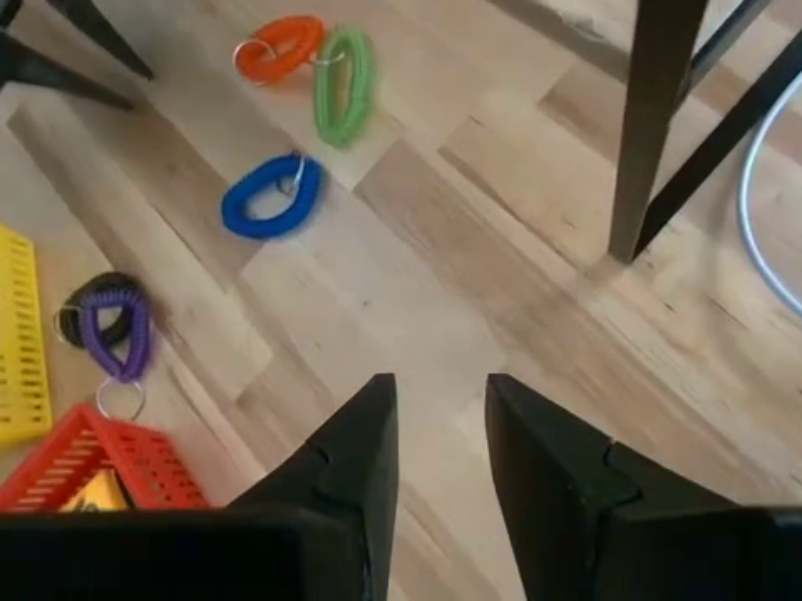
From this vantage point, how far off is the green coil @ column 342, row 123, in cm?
29.1 cm.
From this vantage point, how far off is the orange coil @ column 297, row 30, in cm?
30.2 cm.
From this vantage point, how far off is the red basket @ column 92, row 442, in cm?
26.7 cm.
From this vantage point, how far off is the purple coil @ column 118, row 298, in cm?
30.4 cm.
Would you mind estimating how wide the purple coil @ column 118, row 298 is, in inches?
Somewhere near 1.5 in.
